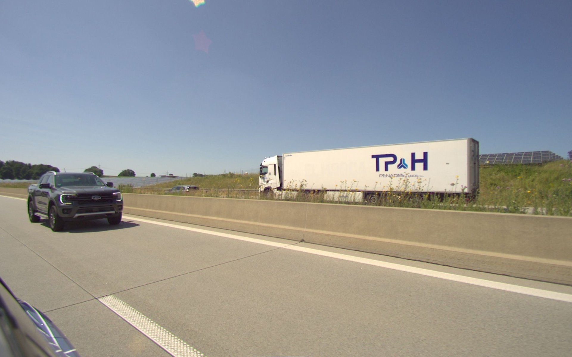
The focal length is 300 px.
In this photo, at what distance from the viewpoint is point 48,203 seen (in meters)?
11.9

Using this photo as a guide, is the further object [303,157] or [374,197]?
[303,157]

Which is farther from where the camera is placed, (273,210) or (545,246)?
(273,210)

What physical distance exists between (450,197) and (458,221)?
78 centimetres

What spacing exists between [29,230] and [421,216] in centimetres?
1111

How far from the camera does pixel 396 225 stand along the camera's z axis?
5.64m

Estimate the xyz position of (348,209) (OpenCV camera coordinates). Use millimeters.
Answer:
(1433, 677, 6384)

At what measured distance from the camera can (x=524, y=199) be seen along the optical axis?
4905mm

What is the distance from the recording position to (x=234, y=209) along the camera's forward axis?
8.80m

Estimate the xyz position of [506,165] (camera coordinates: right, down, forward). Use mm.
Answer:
(11158, -583, 14723)

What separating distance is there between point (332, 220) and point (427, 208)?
197 cm

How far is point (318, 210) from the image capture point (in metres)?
6.87

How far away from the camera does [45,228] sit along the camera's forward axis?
32.0 ft

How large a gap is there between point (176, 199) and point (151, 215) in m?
1.82

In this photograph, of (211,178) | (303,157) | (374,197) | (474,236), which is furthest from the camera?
(211,178)

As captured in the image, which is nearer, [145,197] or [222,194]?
[222,194]

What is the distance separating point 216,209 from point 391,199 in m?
5.30

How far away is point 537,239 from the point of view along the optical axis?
4341 millimetres

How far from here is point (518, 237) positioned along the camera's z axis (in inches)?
175

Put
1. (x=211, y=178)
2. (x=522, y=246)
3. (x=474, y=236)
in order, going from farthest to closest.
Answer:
(x=211, y=178)
(x=474, y=236)
(x=522, y=246)

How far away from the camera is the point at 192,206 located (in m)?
10.3

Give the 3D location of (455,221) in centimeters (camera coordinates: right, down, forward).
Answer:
(293, 71, 501)

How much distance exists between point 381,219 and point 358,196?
3.26 ft
